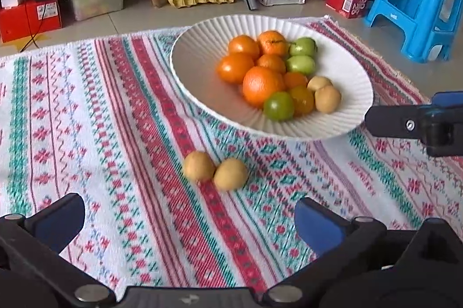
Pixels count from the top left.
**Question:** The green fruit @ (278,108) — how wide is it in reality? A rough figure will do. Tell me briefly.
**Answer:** Approximately 3 centimeters.

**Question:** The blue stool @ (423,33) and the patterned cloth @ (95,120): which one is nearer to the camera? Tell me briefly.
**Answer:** Going with the patterned cloth.

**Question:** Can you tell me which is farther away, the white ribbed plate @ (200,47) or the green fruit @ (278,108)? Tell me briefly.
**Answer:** Farther: the white ribbed plate

